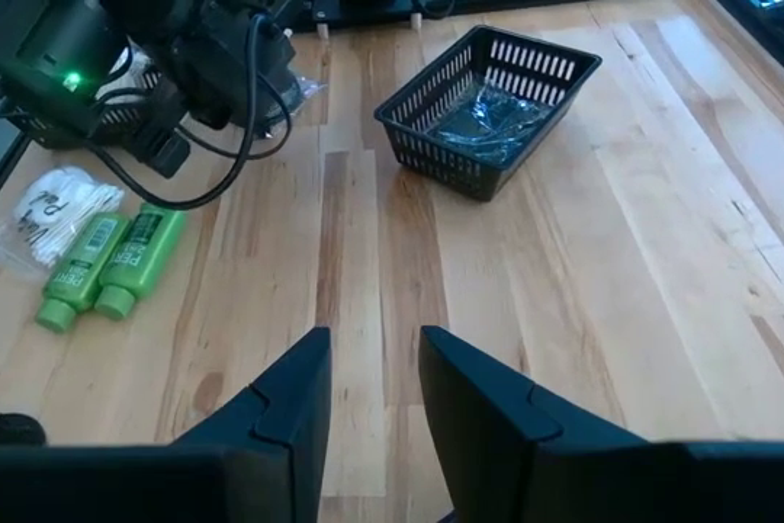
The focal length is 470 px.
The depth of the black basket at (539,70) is 39.9cm.
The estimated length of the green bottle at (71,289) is 9.8cm.
